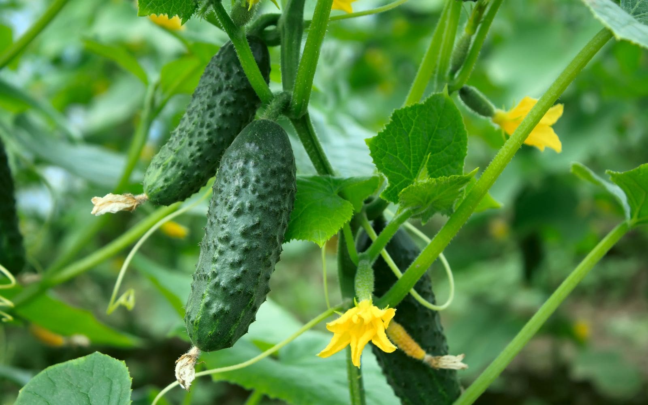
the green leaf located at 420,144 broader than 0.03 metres Yes
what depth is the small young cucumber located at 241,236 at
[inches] 14.9 inches
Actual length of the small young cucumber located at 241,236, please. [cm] 9.2 centimetres
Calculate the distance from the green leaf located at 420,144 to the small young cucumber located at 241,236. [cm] 8.3 centimetres
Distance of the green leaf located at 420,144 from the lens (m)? 0.402 metres
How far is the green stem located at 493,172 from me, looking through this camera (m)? 0.408 metres
